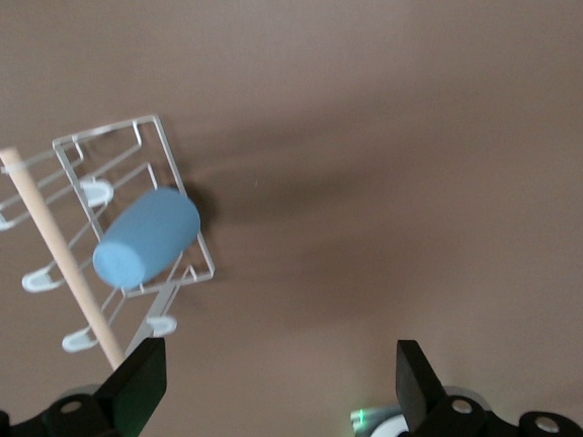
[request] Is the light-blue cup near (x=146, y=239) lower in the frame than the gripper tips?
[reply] no
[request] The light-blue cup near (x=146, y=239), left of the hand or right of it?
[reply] left
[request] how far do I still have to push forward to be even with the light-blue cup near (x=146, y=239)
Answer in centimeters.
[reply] approx. 21.3cm
